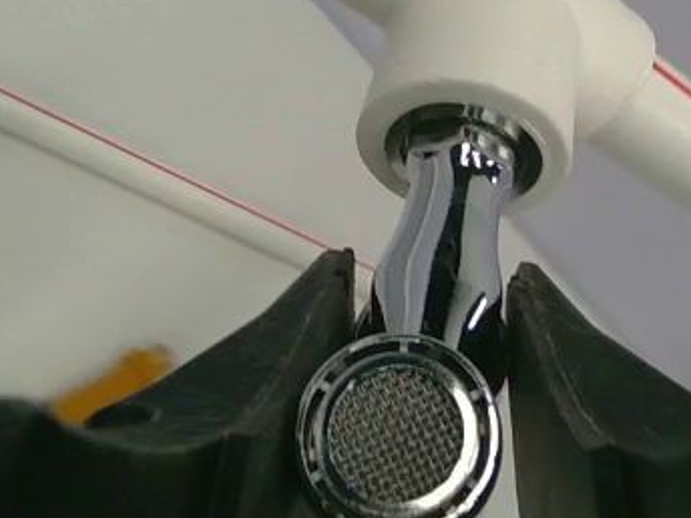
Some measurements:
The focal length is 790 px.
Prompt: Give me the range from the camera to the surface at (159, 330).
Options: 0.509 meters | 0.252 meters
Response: 0.509 meters

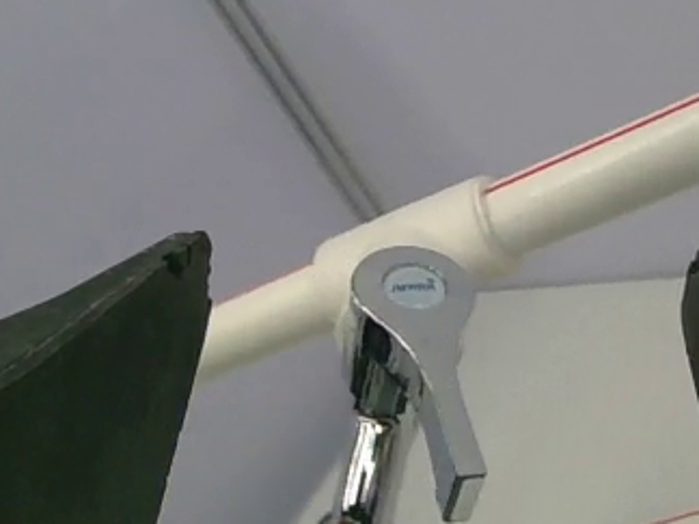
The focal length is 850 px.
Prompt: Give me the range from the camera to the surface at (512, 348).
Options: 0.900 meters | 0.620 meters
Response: 0.900 meters

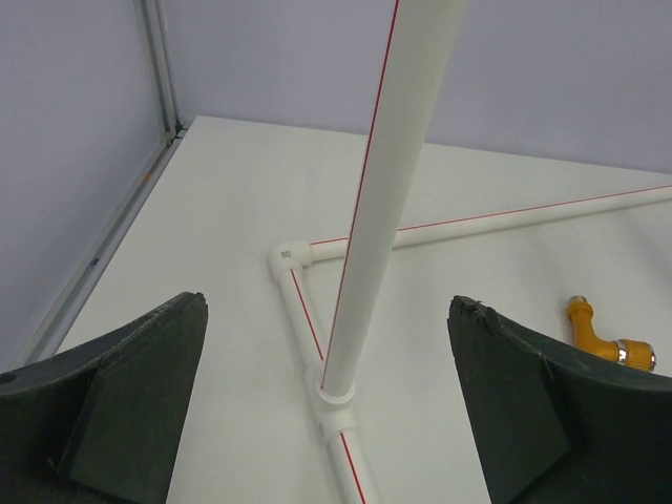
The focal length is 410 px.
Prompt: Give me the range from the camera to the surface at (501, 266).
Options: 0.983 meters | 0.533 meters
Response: 0.533 meters

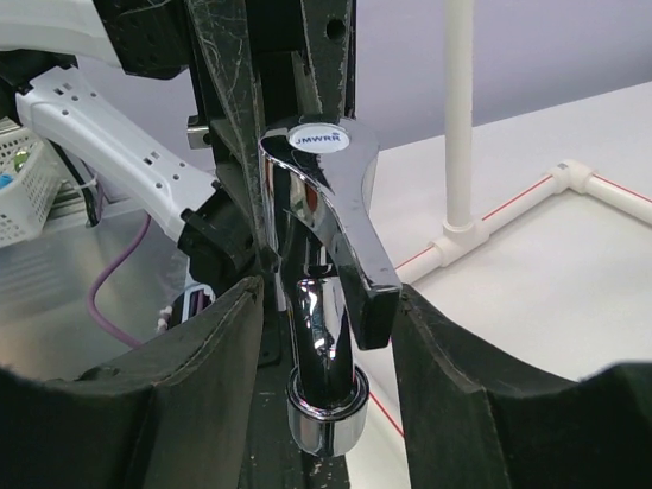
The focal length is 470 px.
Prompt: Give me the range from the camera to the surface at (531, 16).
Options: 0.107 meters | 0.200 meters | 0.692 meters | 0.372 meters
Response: 0.692 meters

